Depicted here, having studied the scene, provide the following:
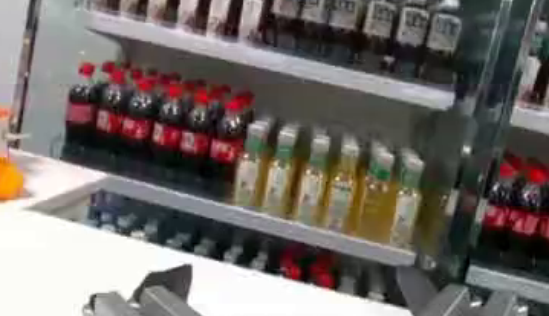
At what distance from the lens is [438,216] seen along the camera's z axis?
3.394ft

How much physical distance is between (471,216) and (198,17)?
2.410 ft

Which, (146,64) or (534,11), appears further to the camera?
(146,64)

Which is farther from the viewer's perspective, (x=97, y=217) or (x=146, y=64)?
(x=146, y=64)

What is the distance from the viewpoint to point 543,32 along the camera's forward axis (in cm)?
110.2

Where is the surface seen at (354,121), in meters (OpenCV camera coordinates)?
(0.219, -0.102, 1.397)

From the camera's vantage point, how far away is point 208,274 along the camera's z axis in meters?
0.591

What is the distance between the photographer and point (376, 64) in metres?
1.148

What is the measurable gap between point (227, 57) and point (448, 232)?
60.8cm

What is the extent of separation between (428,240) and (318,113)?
49.6 cm

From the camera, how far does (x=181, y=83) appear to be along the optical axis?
3.802ft

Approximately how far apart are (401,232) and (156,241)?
574 millimetres

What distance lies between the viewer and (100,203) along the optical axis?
4.506ft

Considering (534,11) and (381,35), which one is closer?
(534,11)

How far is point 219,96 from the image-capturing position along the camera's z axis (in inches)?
45.84

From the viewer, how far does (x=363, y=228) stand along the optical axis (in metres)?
1.137

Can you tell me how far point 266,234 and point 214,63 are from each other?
491 mm

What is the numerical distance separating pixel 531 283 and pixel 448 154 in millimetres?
332

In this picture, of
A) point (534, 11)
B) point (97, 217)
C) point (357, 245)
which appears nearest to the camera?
point (534, 11)

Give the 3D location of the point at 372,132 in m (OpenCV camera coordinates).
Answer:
(0.269, -0.072, 1.392)

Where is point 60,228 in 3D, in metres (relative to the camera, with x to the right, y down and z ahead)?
(-0.264, 0.087, 0.620)

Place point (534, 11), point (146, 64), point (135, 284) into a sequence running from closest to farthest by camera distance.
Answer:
point (135, 284) → point (534, 11) → point (146, 64)

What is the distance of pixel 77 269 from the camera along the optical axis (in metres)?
0.522
